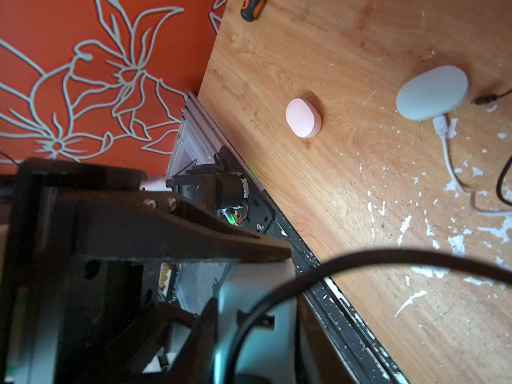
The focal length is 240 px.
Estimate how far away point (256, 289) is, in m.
0.08
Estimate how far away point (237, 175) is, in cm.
46.5
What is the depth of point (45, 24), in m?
0.42
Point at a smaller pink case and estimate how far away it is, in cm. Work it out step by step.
Pixel: (304, 116)
Edges: (290, 101), (315, 135)
Apparent size = sqrt((315 - 290)^2 + (135 - 101)^2) = 42 px
Actual size: about 6.3 cm
Depth = focal length * actual size / apparent size = 240 * 6.3 / 42 = 36.0 cm
